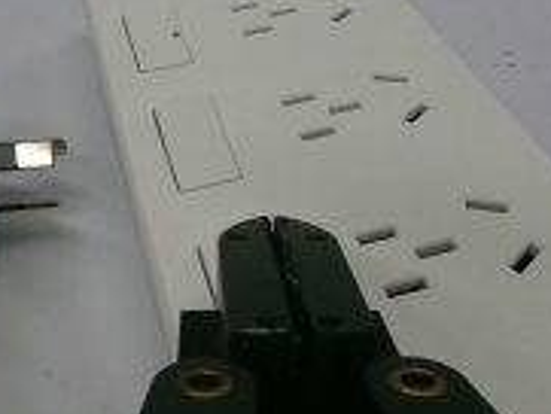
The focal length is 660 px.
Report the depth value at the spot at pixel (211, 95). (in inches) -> 6.2 in
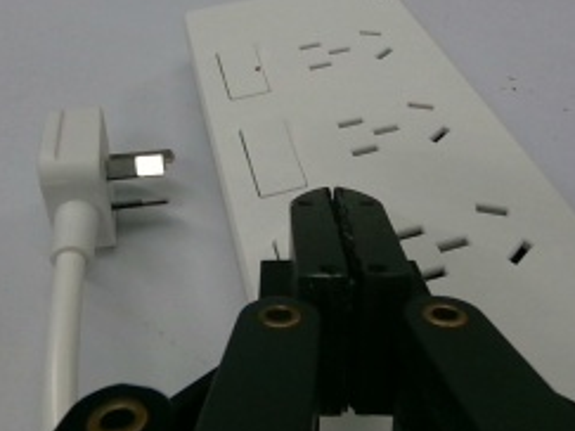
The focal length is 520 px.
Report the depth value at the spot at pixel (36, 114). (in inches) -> 8.2 in
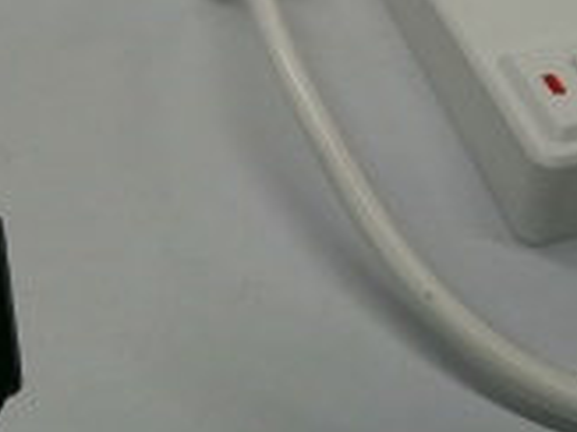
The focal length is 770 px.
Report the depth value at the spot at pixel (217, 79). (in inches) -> 8.3 in
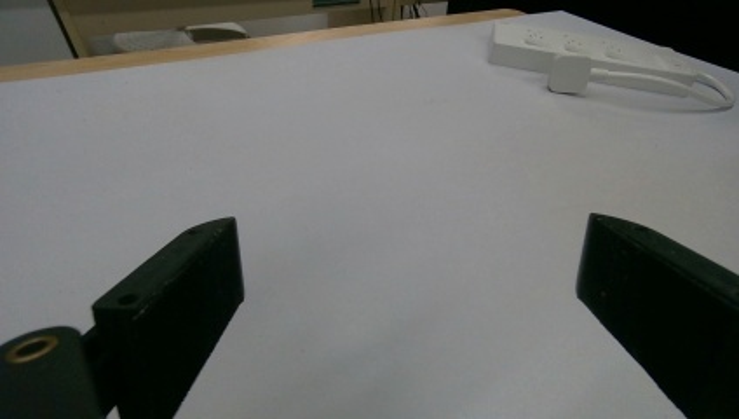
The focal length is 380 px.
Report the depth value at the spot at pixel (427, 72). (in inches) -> 15.9 in
